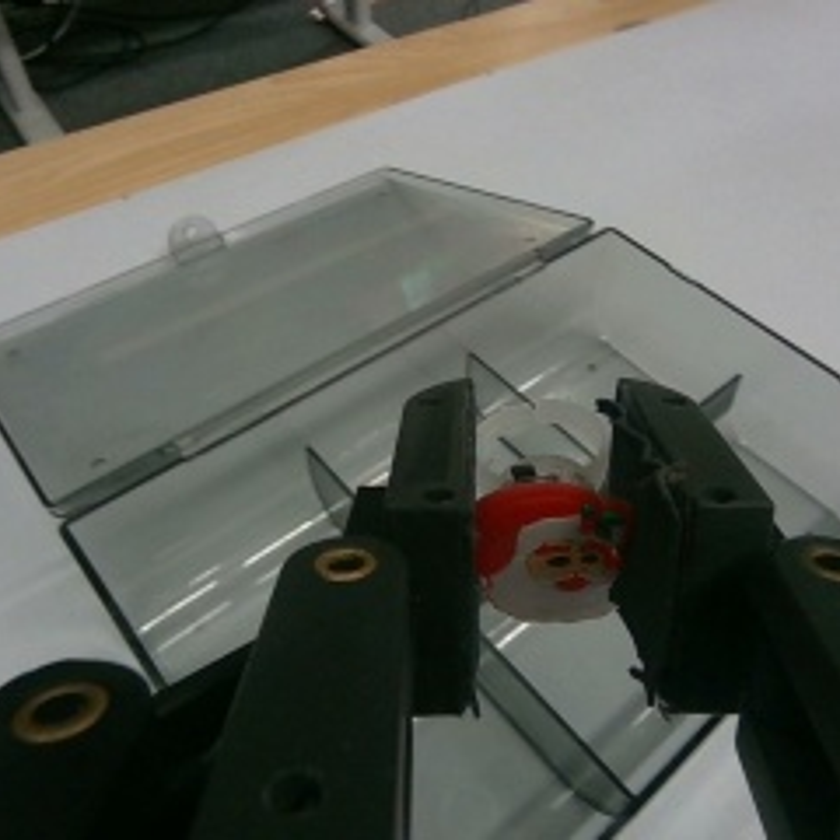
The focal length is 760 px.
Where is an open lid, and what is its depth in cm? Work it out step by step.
Pixel: (257, 316)
Edges: (6, 432), (485, 192)
Size in the image = √((485 - 6)² + (432 - 192)²) = 536 px
True size ≈ 20.5 cm
Depth = focal length × true size / size in the image = 760 × 20.5 / 536 = 29.1 cm
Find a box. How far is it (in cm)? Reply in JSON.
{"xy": [782, 397], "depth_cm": 22.5}
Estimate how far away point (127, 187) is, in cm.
35.2
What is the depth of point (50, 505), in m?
0.17
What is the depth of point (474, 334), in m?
0.23
